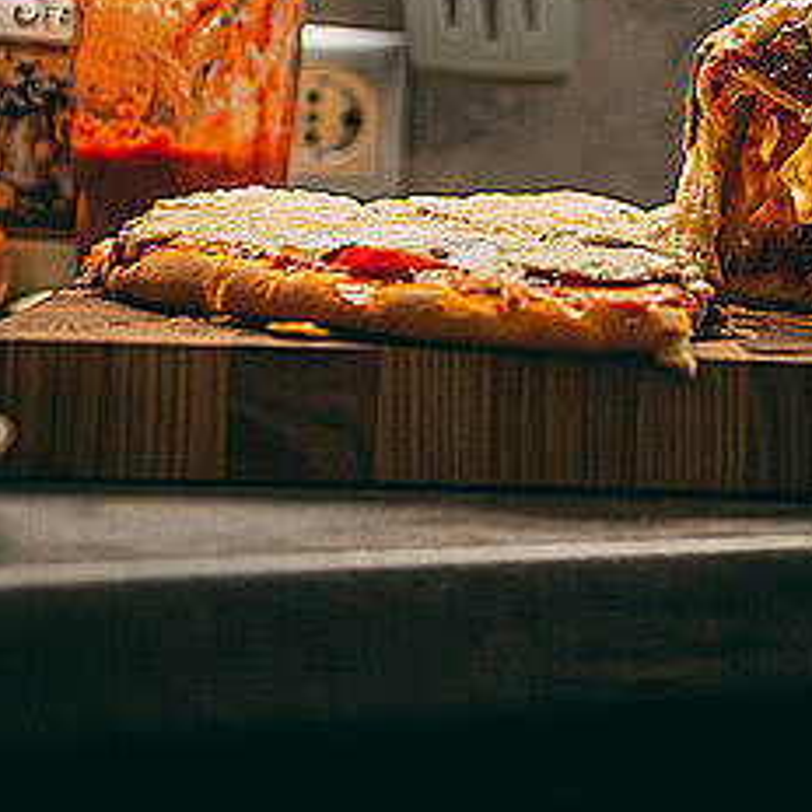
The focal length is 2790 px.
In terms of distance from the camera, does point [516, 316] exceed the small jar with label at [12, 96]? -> No.
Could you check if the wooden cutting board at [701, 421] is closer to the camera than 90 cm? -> Yes.
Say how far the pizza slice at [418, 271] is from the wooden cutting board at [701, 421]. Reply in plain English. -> The pizza slice at [418, 271] and the wooden cutting board at [701, 421] sit about 8.4 cm from each other.
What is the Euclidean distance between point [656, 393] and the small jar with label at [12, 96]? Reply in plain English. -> From point [656, 393] to the small jar with label at [12, 96] it is 39.2 cm.
